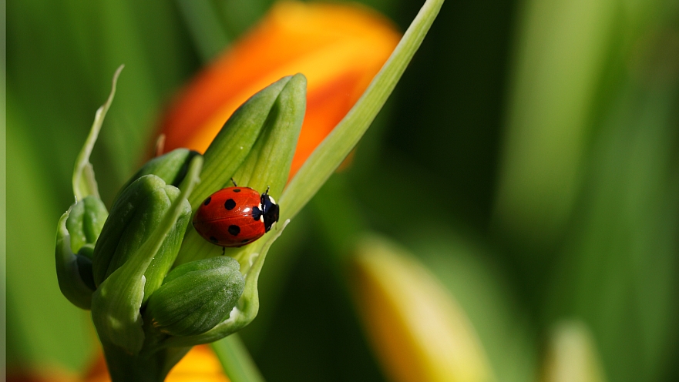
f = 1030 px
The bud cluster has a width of 0.018 meters.
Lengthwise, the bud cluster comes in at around 0.026 meters.
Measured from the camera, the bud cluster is 0.076 meters away.
